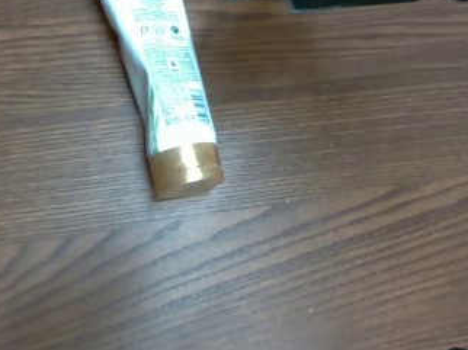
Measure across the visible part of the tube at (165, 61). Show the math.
Actual size: about 4.7 cm
Edges: (128, 73), (194, 53)
Apparent size = sqrt((194 - 128)^2 + (73 - 53)^2) = 69 px
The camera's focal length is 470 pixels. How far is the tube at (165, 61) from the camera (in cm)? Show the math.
Depth = focal length * actual size / apparent size = 470 * 4.7 / 69 = 32.0 cm
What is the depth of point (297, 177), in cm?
36.1
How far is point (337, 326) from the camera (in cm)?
35.4
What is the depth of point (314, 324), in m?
0.352
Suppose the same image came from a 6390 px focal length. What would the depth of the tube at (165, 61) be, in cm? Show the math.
Depth = focal length * actual size / apparent size = 6390 * 4.7 / 69 = 435.3 cm
